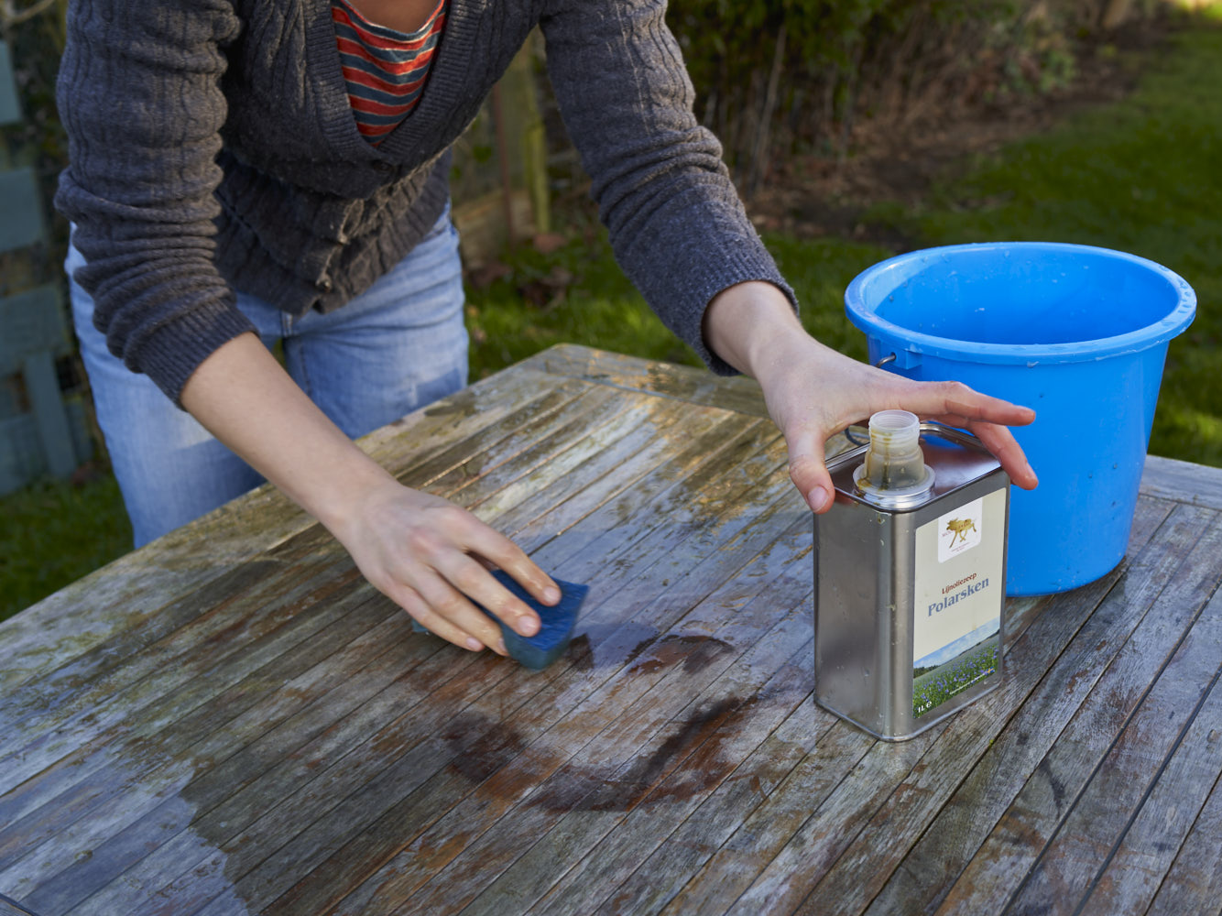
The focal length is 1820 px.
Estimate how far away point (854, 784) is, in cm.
126.4
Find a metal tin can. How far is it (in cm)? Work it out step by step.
Pixel: (912, 589)
Opposite edges: (882, 737), (945, 426)
Apparent size = sqrt((945 - 882)^2 + (737 - 426)^2) = 317 px
Physical size ≈ 22.2 cm
Depth = focal length * physical size / apparent size = 1820 * 22.2 / 317 = 127.5 cm
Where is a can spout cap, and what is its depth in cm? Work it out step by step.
Pixel: (893, 455)
Opposite edges: (892, 493), (896, 411)
Apparent size = sqrt((896 - 892)^2 + (493 - 411)^2) = 82 px
Physical size ≈ 5.5 cm
Depth = focal length * physical size / apparent size = 1820 * 5.5 / 82 = 122.1 cm
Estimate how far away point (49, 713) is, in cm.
136.5
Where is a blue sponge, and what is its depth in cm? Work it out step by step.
Pixel: (547, 631)
Opposite edges: (412, 628), (576, 616)
Apparent size = sqrt((576 - 412)^2 + (628 - 616)^2) = 164 px
Physical size ≈ 12.5 cm
Depth = focal length * physical size / apparent size = 1820 * 12.5 / 164 = 138.7 cm
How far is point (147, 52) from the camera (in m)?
1.408
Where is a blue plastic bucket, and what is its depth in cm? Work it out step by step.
Pixel: (1049, 368)
Opposite edges: (969, 245), (1126, 548)
Apparent size = sqrt((1126 - 969)^2 + (548 - 245)^2) = 341 px
Physical size ≈ 26.9 cm
Depth = focal length * physical size / apparent size = 1820 * 26.9 / 341 = 143.6 cm
